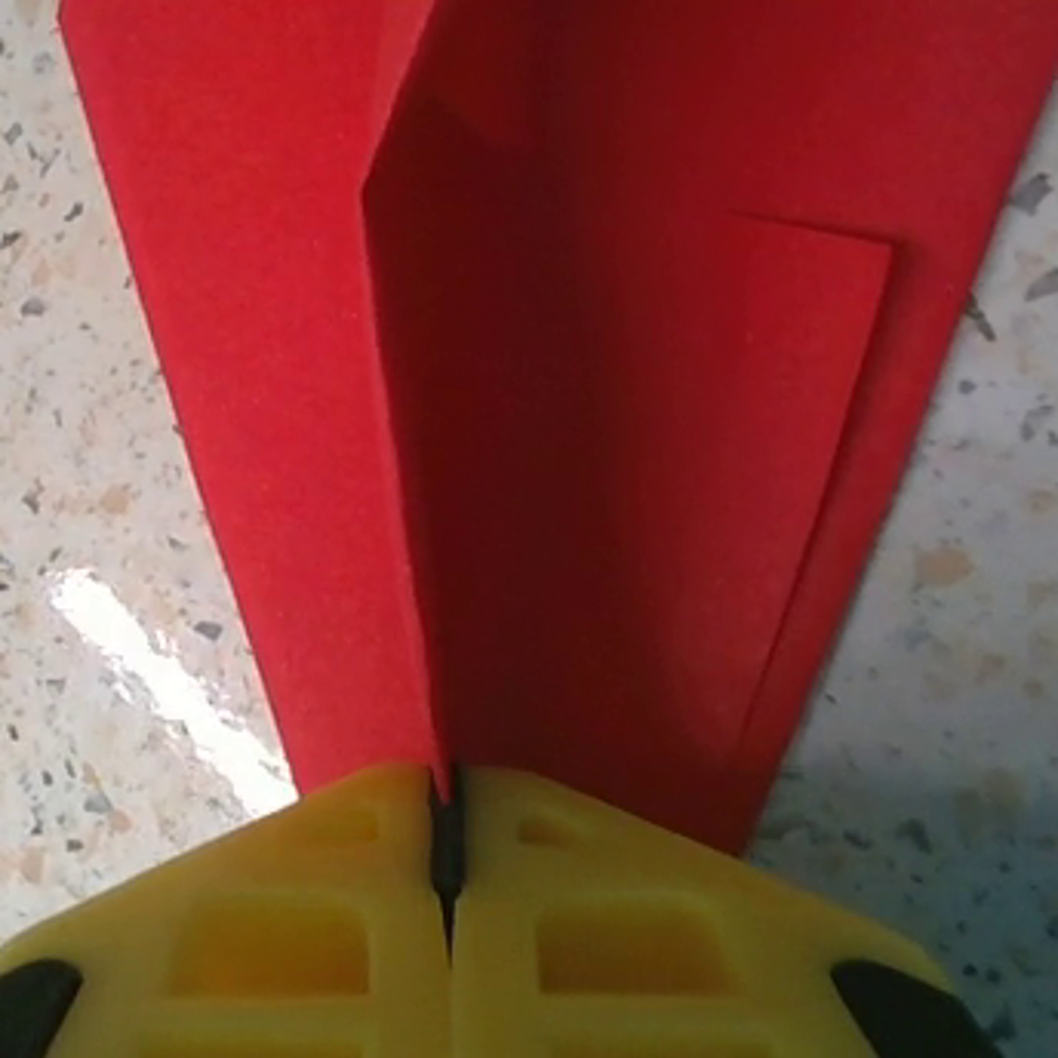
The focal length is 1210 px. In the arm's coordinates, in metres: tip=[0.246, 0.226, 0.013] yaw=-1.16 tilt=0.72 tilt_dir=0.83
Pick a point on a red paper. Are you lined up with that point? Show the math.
Red paper: pixel (558, 173)
Spot straight below the gripper: (480, 820)
Error right in the picture ≈ 0.009 m
Error up in the picture ≈ 0.054 m
Picture right, in the arm's axes = (cos(yaw), sin(yaw)) = (cos(-1.16), sin(-1.16)) = (0.399, -0.917)
Picture up, in the arm's axes = (-sin(yaw), cos(yaw)) = (0.917, 0.399)
Move = error right · picture right + error up · picture up = 0.009 · (0.399, -0.917) + 0.054 · (0.917, 0.399) = (0.053, 0.013) m
Target = tip + move = (0.246, 0.226) + (0.053, 0.013) = (0.299, 0.239) m
Length of the move = √(0.053² + 0.013²) = 0.055 m
Lined up (within 0.02 m)? 0.055 ≥ 0.02, so no
